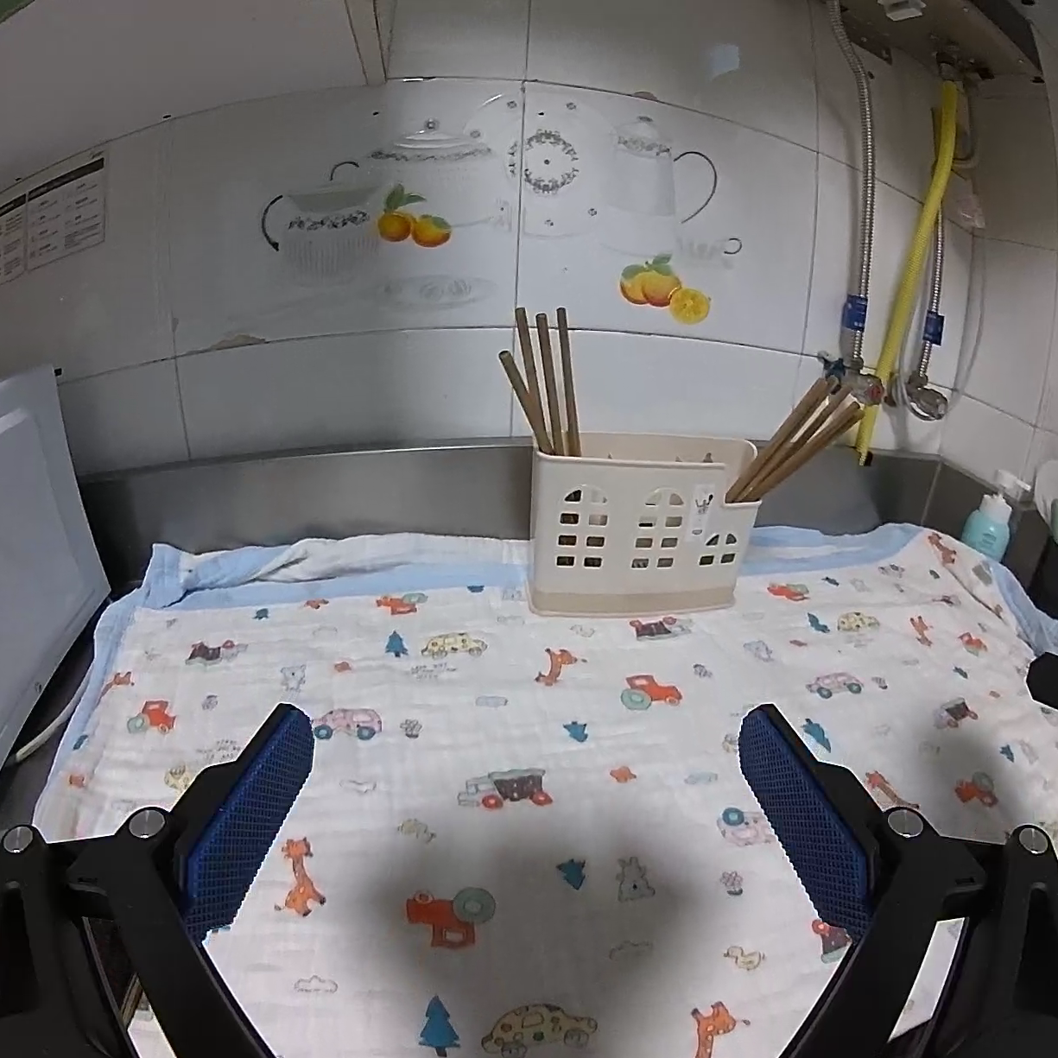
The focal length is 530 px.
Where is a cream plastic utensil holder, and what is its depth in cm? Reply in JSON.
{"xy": [637, 528], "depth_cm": 41.3}
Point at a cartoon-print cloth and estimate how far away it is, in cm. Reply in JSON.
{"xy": [527, 875], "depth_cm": 24.8}
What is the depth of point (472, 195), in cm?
39.0
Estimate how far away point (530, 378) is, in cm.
35.9
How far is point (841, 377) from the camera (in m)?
0.518
